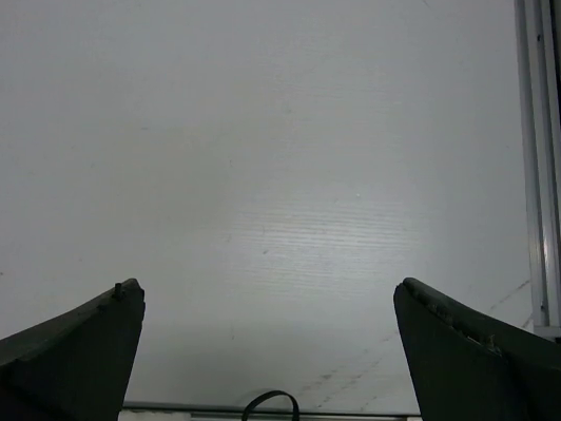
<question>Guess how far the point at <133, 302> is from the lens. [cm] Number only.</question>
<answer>13.4</answer>
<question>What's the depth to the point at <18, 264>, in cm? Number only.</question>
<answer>39.6</answer>
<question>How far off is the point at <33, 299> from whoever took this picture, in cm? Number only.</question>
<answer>39.1</answer>
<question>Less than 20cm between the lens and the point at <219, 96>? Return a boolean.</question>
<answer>False</answer>
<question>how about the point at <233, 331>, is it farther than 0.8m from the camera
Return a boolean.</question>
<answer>False</answer>
